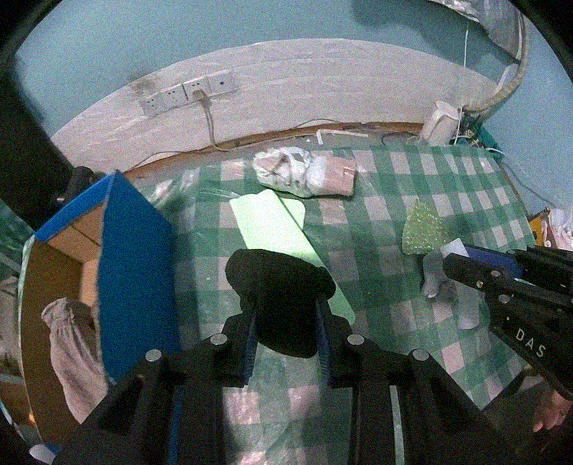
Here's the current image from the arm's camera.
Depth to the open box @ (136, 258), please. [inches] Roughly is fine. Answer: 7 inches.
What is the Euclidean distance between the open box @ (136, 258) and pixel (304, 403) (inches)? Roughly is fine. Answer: 8 inches.
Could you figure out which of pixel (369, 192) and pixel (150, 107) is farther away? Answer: Pixel (150, 107).
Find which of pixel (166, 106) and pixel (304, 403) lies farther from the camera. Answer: Pixel (166, 106).
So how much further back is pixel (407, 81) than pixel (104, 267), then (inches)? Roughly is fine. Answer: 19 inches.
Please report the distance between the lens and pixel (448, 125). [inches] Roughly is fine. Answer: 23 inches.
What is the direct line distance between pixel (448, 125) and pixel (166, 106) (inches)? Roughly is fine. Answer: 41 inches.
